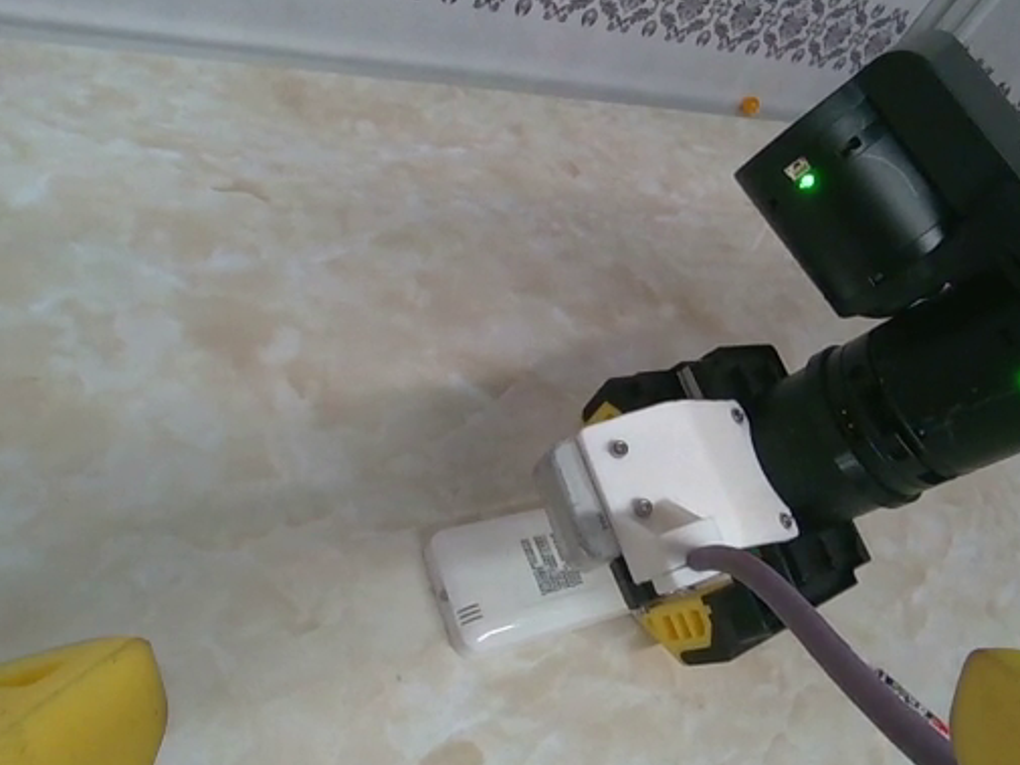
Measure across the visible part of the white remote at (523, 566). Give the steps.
True size: about 5.3 cm
Edge pixels: (507, 515), (545, 636)
Size in the image = sqrt((545 - 507)^2 + (636 - 515)^2) = 127 px
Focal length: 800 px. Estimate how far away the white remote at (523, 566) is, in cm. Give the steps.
Distance = focal length * true size / size in the image = 800 * 5.3 / 127 = 33.4 cm
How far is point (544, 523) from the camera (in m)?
0.347
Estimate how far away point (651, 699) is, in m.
0.336
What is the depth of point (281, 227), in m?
0.415
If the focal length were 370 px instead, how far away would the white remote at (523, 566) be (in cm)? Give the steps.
Distance = focal length * true size / size in the image = 370 * 5.3 / 127 = 15.4 cm
